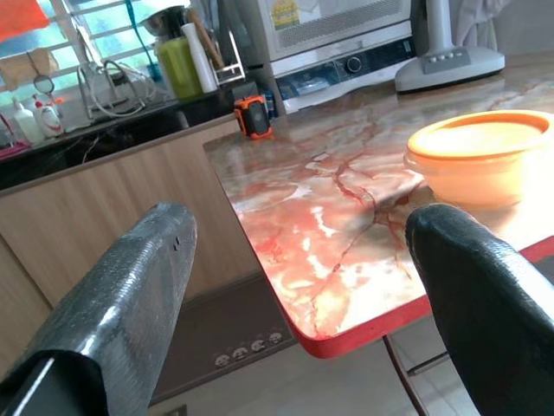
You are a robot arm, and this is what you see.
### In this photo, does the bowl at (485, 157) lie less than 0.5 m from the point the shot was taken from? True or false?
True

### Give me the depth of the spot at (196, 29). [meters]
Maybe 1.114 m.

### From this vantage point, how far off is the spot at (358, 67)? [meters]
Maybe 1.092 m.

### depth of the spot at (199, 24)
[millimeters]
It's about 1117 mm away.

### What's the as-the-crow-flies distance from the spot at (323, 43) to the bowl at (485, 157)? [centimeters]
Estimated: 89.6 cm.

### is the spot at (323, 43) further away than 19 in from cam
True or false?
True

